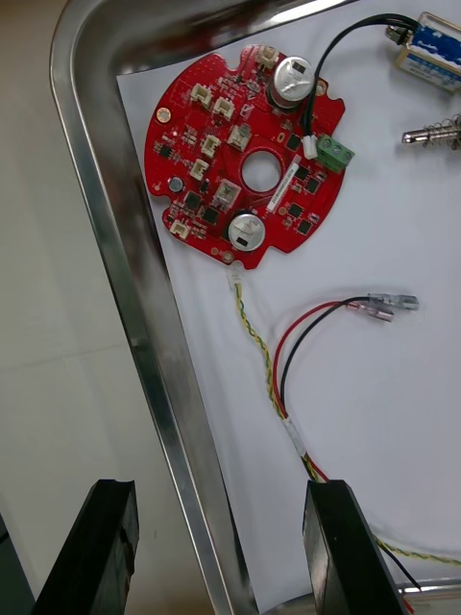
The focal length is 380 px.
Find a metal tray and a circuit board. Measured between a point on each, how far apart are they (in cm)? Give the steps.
Metal tray: pixel (88, 50), depth ≈ 15.7 cm
Circuit board: pixel (199, 141), depth ≈ 16.7 cm
Difference across the image ≈ 5.7 cm
Depth difference = 16.7 - 15.7 = 1.0 cm
Straight-line distance = √(difference across the image² + depth difference²) = √(5.7² + 1.0²) = 5.8 cm
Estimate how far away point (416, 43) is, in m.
0.148
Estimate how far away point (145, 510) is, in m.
0.229
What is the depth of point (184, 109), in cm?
16.3
